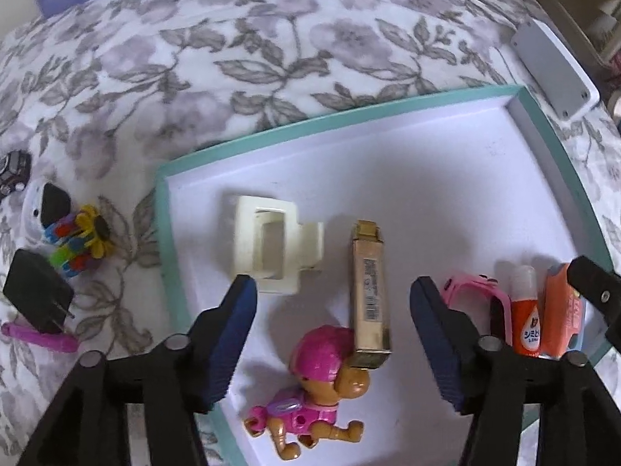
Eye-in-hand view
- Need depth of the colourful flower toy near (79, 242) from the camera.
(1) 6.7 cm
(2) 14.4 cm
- (2) 14.4 cm
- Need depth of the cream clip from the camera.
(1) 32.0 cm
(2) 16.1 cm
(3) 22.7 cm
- (2) 16.1 cm
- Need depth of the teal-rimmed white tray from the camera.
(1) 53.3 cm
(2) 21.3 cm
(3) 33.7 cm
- (2) 21.3 cm
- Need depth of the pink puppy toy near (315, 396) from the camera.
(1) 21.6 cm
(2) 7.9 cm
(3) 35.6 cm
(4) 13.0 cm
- (4) 13.0 cm
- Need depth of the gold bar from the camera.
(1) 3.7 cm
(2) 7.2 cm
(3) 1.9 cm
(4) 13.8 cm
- (4) 13.8 cm
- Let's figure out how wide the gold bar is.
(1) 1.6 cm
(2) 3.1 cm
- (1) 1.6 cm
